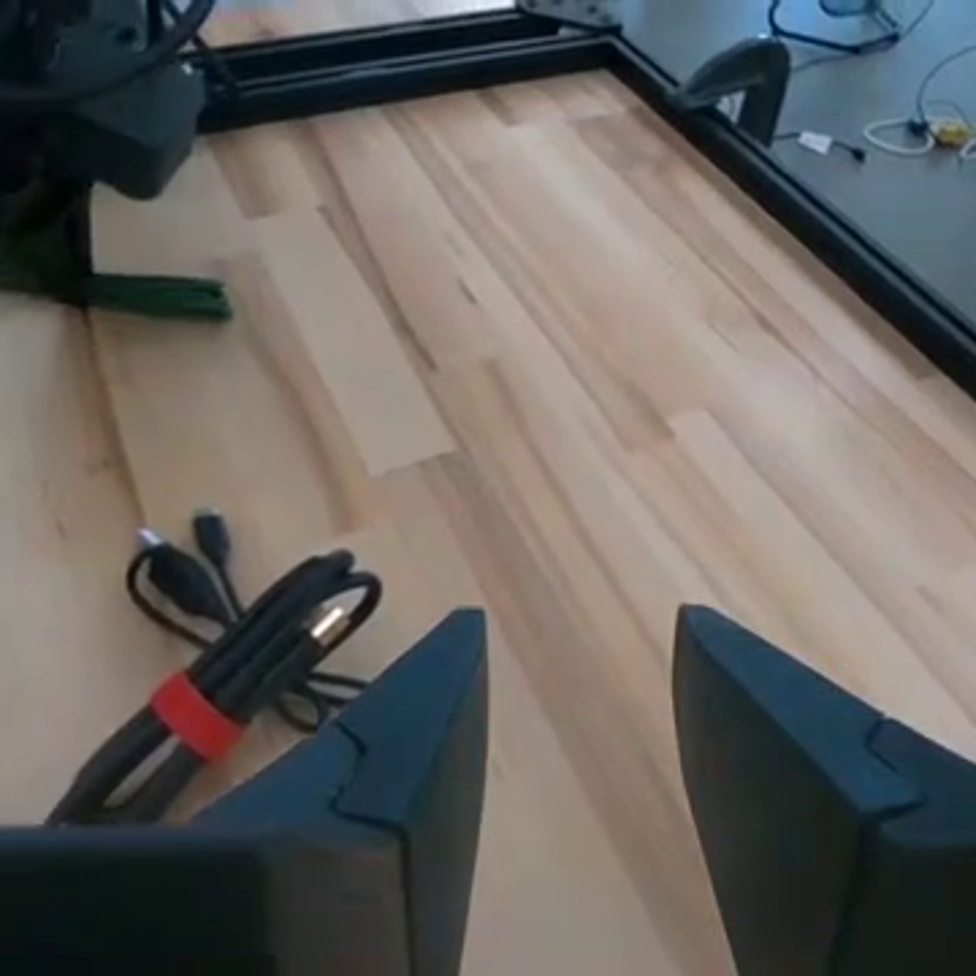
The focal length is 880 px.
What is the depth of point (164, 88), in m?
0.345
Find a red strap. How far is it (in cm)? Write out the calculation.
Position in the image: (201, 727)
Edges: (161, 686), (227, 751)
Apparent size = sqrt((227 - 161)^2 + (751 - 686)^2) = 93 px
Actual size: about 2.9 cm
Depth = focal length * actual size / apparent size = 880 * 2.9 / 93 = 27.4 cm
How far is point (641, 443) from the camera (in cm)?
40.4
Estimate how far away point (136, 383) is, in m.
0.409
